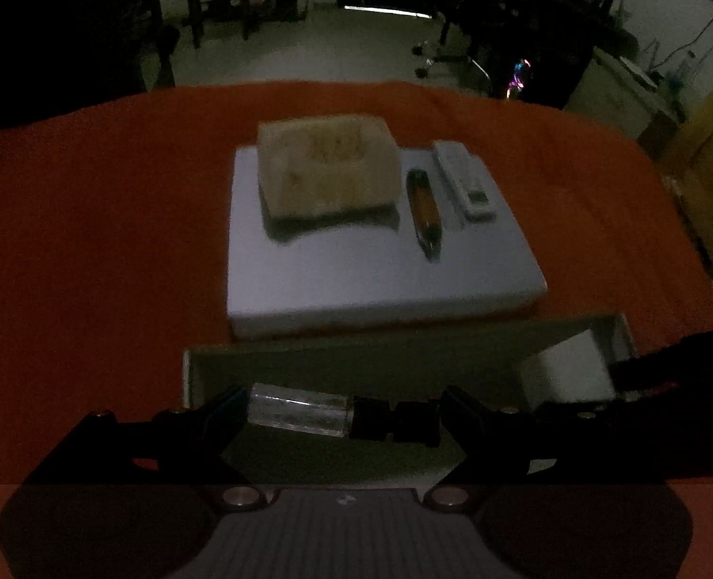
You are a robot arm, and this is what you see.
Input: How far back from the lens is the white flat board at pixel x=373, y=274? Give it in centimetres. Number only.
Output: 35.7
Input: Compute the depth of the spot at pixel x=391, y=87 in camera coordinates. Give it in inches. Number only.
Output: 24.7
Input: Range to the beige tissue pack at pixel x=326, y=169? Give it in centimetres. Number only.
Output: 35.1
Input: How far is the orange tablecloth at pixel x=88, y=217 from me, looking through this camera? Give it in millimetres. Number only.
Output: 396
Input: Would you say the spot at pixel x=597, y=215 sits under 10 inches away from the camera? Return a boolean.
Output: False
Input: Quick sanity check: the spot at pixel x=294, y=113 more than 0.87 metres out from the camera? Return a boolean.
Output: False
